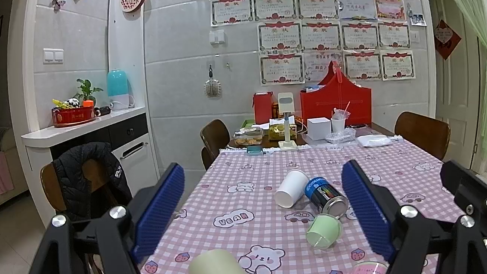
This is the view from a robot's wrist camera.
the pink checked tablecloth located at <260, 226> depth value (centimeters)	45
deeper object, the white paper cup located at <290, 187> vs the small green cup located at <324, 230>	white paper cup
